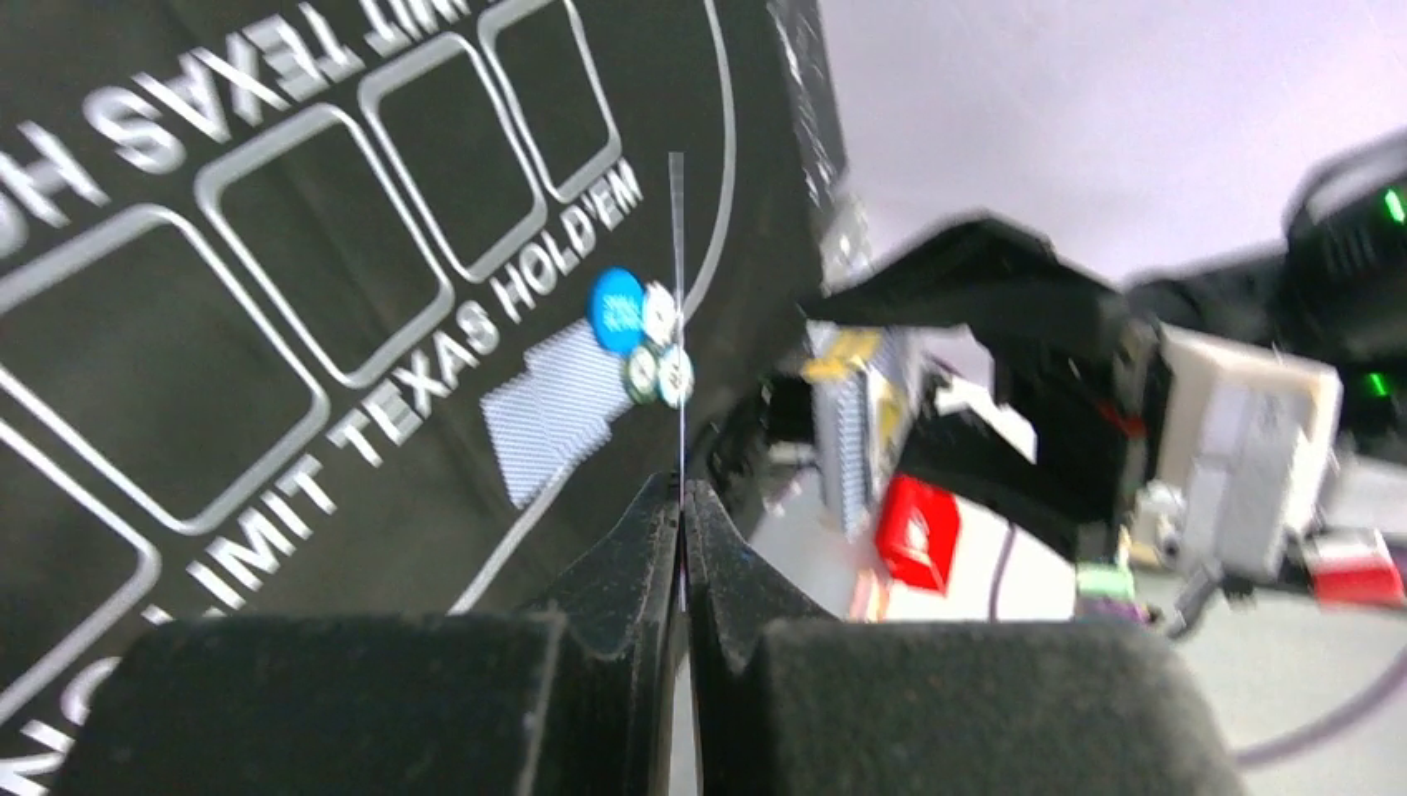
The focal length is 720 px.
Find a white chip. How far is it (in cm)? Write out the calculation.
Pixel: (676, 368)
Edges: (676, 345), (676, 407)
Apparent size = 407 − 345 = 62 px
True size ≈ 4.3 cm
Depth = focal length × true size ÷ apparent size = 720 × 4.3 ÷ 62 = 49.9 cm
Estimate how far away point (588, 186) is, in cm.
41.2
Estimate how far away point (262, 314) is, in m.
0.263
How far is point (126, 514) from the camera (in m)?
0.232
